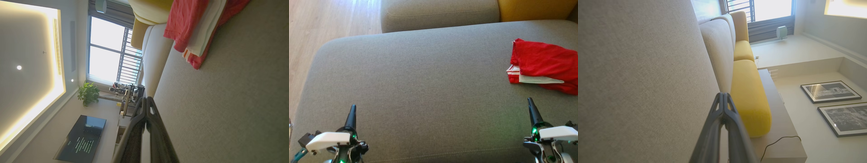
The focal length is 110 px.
* **farther of the point at (44,37) and the point at (123,36):** point at (123,36)
* **camera-to-dark screen at (82,138) distance (meters):** 2.6
* **nearest pick (the point at (104,124), the point at (98,40)):** point at (104,124)
* **the point at (114,40) depth (meters):** 3.9
* **distant one of the point at (168,29), the point at (218,9):** point at (168,29)
* **the dark screen at (82,138) → the point at (123,36) length (meters):** 3.3
